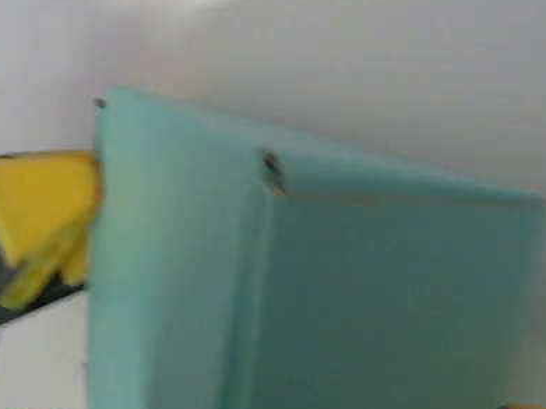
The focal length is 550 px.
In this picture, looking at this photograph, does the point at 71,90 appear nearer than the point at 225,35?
No

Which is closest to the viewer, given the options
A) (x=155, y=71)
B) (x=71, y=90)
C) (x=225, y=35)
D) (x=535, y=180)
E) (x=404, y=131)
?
(x=535, y=180)

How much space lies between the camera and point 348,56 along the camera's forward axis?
146mm

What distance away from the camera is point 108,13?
0.873 feet

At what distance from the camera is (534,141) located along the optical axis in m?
0.108

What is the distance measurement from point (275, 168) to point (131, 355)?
0.246ft

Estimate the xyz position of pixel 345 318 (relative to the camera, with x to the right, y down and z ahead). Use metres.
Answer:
(0.009, 0.014, 0.068)

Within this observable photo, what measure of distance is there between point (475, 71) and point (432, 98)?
12 mm

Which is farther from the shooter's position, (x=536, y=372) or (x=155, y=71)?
(x=155, y=71)

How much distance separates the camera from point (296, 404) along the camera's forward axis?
6.8cm

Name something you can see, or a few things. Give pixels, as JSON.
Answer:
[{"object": "box", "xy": [372, 356]}]

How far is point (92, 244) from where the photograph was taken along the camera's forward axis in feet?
0.596

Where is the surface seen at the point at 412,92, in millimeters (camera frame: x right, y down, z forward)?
(33, -26, 130)

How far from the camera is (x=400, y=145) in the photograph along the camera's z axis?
0.439 ft

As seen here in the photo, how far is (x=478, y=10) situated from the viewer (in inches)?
4.58

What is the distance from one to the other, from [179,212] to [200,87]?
12.3cm

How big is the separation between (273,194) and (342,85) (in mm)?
94

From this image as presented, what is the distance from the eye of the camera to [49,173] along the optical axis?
0.171 metres
